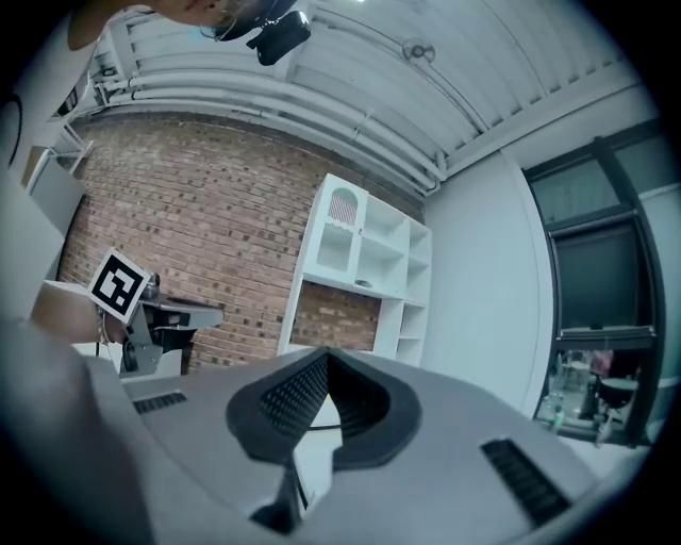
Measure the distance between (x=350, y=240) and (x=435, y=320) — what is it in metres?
1.05

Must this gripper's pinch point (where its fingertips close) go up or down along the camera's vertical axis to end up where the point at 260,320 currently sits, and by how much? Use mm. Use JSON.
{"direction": "down", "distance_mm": 258}

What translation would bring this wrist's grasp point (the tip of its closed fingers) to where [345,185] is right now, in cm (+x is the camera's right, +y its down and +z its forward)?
(7.9, -59.0, 82.4)

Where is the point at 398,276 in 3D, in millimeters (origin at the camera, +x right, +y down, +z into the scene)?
(463, 33, 1100)

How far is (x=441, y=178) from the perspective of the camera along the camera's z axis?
1.28m

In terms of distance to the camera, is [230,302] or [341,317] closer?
[230,302]

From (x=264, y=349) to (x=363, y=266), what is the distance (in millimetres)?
904

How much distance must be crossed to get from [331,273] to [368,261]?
1.646 feet

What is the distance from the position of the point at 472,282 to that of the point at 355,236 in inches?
39.93

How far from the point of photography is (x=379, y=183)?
148.5 cm

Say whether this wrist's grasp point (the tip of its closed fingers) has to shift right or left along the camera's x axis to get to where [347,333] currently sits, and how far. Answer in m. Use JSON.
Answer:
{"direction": "right", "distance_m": 0.110}

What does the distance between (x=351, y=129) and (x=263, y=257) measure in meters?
1.24

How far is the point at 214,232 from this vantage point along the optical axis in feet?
2.88

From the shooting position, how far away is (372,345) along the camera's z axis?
4.046ft

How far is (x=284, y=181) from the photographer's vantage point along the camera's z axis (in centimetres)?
109.8

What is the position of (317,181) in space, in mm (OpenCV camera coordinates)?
(-132, -738, 1208)

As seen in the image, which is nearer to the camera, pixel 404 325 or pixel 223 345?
pixel 223 345

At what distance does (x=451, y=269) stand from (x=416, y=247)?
1.225 ft

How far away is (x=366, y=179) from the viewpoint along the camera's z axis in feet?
4.66

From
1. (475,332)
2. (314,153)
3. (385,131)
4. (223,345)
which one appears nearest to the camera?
(223,345)

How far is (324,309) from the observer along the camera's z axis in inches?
43.88

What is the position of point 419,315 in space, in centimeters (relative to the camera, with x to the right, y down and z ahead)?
(66.8, 34.2, 113.6)

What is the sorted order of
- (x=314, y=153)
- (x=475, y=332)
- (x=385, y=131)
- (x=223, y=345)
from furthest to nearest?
(x=314, y=153) → (x=385, y=131) → (x=475, y=332) → (x=223, y=345)

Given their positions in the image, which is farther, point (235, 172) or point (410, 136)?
point (410, 136)

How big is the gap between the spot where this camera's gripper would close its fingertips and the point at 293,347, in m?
0.98

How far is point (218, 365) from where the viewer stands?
791 millimetres

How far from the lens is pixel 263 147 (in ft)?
3.46
